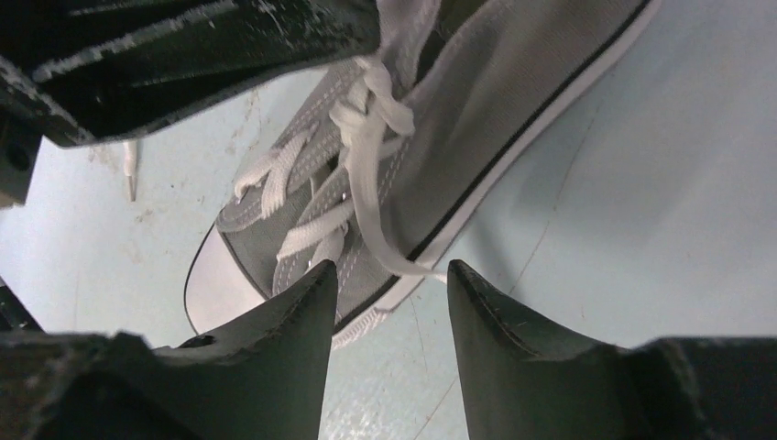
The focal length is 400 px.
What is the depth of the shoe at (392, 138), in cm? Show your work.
True size: about 7.2 cm
Endpoints: (321, 81), (476, 205)
Size in the image = sqrt((476 - 321)^2 + (205 - 81)^2) = 198 px
Distance = focal length * true size / size in the image = 400 * 7.2 / 198 = 14.5 cm
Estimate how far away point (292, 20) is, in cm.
9.6
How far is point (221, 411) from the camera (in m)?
0.054
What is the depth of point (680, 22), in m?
0.140
